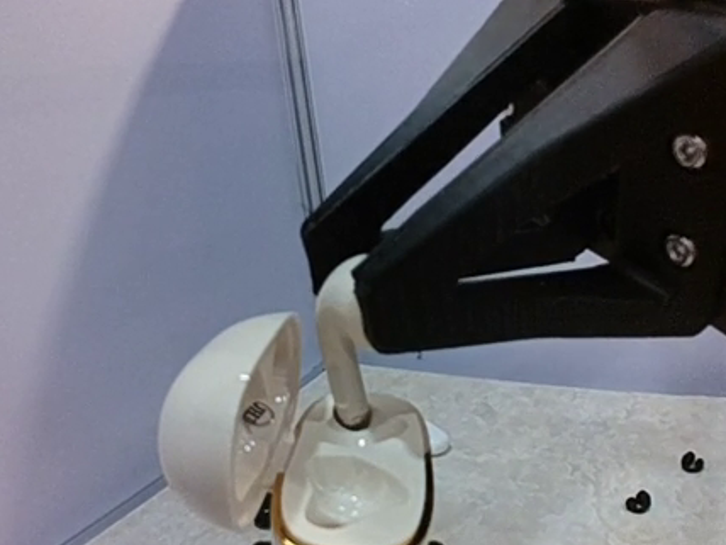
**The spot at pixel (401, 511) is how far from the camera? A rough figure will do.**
Around 7 cm.

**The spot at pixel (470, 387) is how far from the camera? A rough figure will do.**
Around 84 cm.

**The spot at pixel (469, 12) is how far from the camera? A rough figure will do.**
Around 77 cm.

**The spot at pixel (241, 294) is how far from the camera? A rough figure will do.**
Around 85 cm.

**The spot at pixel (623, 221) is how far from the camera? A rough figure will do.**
Around 11 cm.

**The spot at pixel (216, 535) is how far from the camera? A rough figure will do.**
Around 57 cm.

